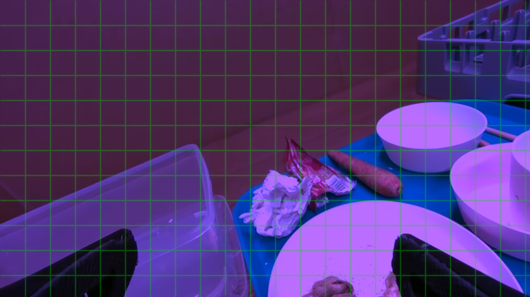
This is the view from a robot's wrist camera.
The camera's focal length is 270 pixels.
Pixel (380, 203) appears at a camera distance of 28.6 centimetres.
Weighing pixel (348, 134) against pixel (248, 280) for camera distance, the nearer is pixel (248, 280).
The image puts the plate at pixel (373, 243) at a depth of 26.2 centimetres.
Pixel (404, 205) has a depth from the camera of 27.4 centimetres.
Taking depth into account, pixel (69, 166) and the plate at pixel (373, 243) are 62.2 centimetres apart.
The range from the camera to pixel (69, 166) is 57.9 centimetres.
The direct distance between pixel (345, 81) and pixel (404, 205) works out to 43.8 centimetres.
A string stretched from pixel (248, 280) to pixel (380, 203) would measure 16.1 centimetres.
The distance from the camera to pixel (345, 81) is 64.8 centimetres.
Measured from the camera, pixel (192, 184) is 38.3 centimetres away.
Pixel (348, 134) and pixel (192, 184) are 27.5 centimetres apart.
